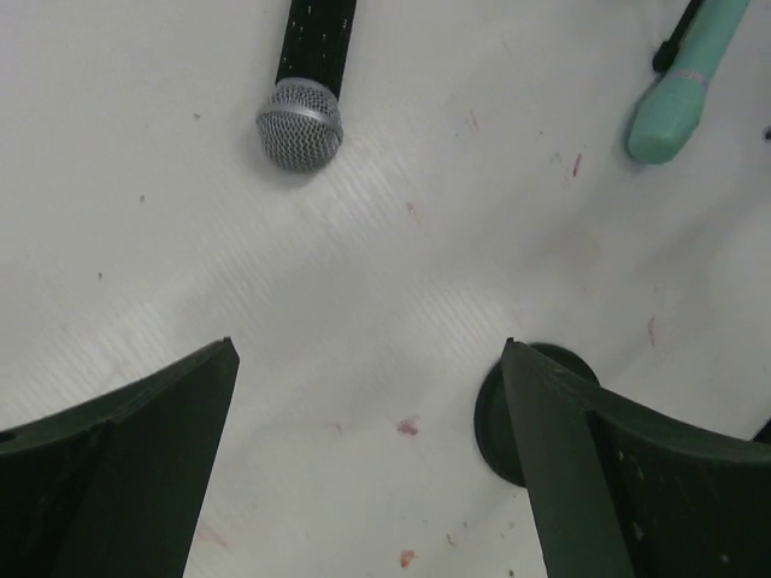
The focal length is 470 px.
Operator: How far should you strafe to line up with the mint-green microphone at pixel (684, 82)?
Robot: right by 238 millimetres
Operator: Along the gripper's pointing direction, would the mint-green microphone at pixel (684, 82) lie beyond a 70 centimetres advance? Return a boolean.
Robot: false
